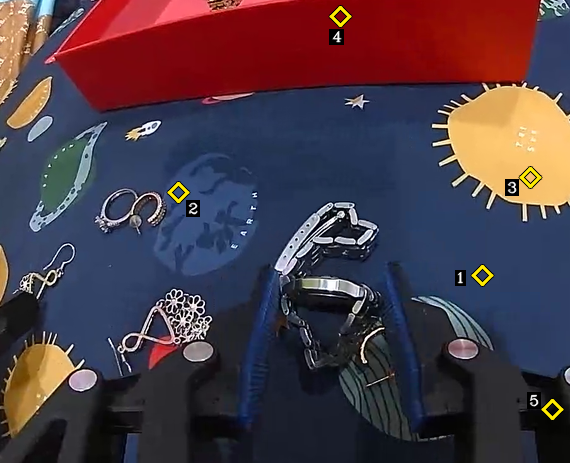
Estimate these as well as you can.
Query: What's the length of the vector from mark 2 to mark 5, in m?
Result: 0.159
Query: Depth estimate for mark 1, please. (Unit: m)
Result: 0.117
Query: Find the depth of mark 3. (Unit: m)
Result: 0.124
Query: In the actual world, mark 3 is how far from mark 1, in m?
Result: 0.044
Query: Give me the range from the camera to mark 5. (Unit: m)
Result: 0.062
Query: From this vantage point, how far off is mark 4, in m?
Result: 0.132
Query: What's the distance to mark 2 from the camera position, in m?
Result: 0.170
